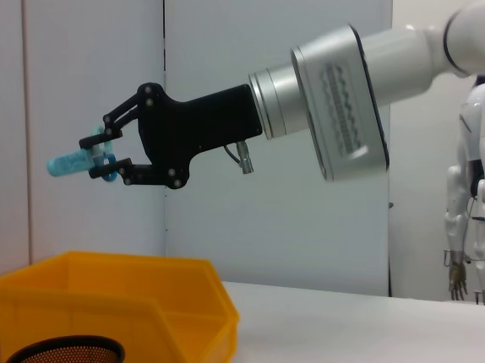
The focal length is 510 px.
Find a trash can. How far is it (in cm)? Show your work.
Location: (68, 349)
Opposite edges: (21, 349), (123, 349)
Apparent size = 123 − 21 = 102 px
Actual size ≈ 7.6 cm
Depth = focal length × actual size ÷ apparent size = 510 × 7.6 ÷ 102 = 38.0 cm
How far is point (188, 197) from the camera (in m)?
0.94
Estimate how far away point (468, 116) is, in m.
1.94
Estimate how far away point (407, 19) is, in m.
2.58
